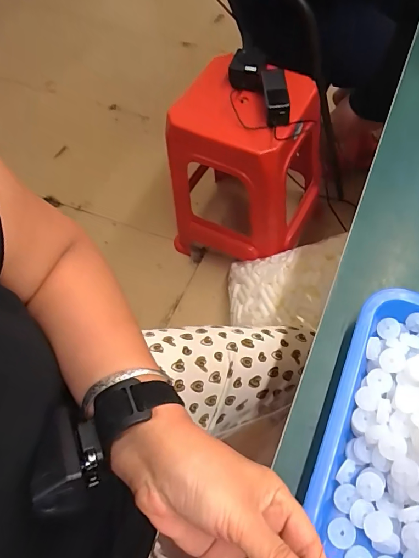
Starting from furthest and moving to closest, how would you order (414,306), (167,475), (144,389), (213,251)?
(213,251) > (414,306) > (144,389) > (167,475)

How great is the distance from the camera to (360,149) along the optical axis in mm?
1252

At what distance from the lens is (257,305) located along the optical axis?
3.276 feet

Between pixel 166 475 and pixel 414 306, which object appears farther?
pixel 414 306

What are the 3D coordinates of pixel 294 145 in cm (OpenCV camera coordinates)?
(20.6, -30.8, 92.8)

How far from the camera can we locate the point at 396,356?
31.6 cm

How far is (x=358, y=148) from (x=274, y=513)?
1252 millimetres

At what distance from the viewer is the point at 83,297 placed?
0.317 m

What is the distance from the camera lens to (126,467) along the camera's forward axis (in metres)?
0.250

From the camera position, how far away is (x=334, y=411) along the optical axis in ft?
0.978

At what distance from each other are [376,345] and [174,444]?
7.86 inches

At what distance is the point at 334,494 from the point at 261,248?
35.14 inches

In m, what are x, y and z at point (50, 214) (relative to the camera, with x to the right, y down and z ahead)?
(-0.126, -0.050, 0.344)

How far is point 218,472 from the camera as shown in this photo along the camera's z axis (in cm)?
22.5

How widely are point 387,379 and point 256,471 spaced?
0.148m

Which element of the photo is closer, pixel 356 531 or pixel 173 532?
pixel 173 532

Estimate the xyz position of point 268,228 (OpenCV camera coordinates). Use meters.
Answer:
(0.170, -0.135, 1.086)

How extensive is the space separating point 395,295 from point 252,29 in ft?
3.744

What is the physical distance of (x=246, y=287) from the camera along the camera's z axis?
3.496 feet

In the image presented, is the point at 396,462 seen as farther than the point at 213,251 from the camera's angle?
No

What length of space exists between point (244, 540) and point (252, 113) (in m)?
0.936

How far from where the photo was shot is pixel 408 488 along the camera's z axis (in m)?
0.262

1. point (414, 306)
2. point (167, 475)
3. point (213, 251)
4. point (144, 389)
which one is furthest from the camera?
point (213, 251)
